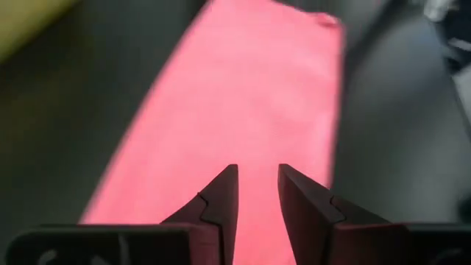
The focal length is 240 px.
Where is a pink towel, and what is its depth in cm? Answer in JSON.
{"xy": [239, 107], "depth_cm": 19.5}
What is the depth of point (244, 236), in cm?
15.1
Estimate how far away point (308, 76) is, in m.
0.23
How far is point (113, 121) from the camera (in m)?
0.17
